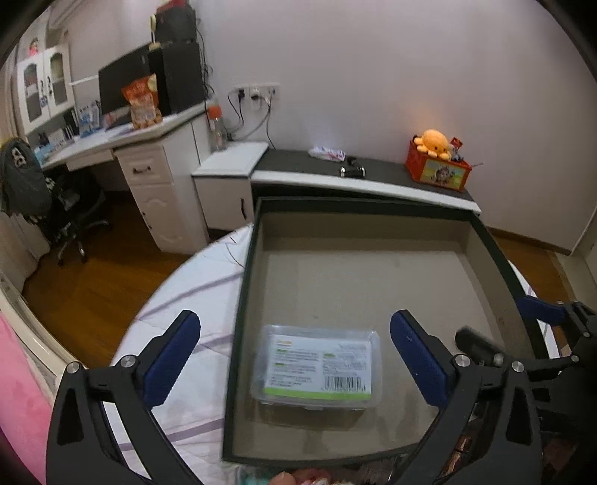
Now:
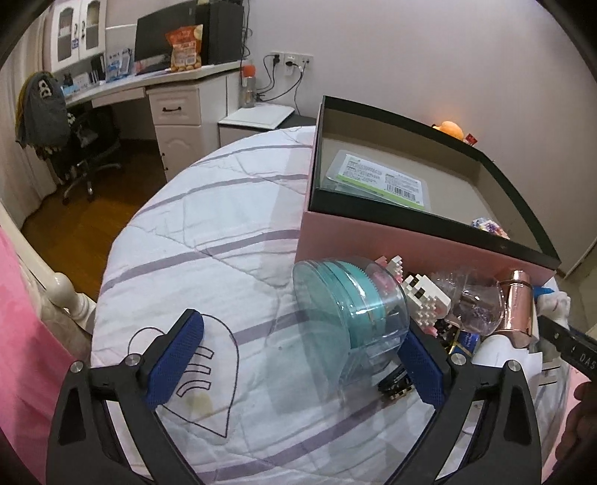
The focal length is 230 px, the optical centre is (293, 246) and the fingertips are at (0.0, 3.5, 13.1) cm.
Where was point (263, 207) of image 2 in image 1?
[203, 388]
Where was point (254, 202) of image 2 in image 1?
[194, 383]
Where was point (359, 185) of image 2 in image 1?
[290, 395]
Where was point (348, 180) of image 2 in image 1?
[276, 392]
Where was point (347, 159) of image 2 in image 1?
[275, 347]
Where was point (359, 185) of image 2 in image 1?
[290, 396]
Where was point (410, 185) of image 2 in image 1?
[357, 360]
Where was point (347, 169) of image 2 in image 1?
[275, 370]
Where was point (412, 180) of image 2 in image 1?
[359, 345]
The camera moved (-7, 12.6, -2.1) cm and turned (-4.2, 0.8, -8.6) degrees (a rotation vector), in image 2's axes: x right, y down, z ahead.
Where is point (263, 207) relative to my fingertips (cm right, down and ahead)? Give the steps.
Match in image 1: (203, 388)
Lens distortion: too large to triangulate
Depth by eye: about 18.0 cm
Right of the camera = (x - centre x) * depth / focal length = (263 - 293) * 18.0 / 230 = -2.3 cm
Down from the camera = (y - centre y) * depth / focal length = (207 - 246) * 18.0 / 230 = -3.1 cm
From the fingertips = (right, down, depth) - fingertips = (-2.3, -3.1, 18.0) - (0.0, 3.5, 13.1) = (-2.3, -6.6, 4.9) cm
Between the fingers? no
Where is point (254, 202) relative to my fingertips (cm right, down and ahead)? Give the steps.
Match in image 1: (194, 383)
Lens distortion: too large to triangulate
Depth by eye: about 18.2 cm
Right of the camera = (x - centre x) * depth / focal length = (254 - 293) * 18.2 / 230 = -3.1 cm
Down from the camera = (y - centre y) * depth / focal length = (202 - 246) * 18.2 / 230 = -3.5 cm
From the fingertips = (right, down, depth) - fingertips = (-3.1, -3.5, 18.2) - (0.0, 3.5, 13.1) = (-3.1, -7.0, 5.1) cm
Between the fingers? no
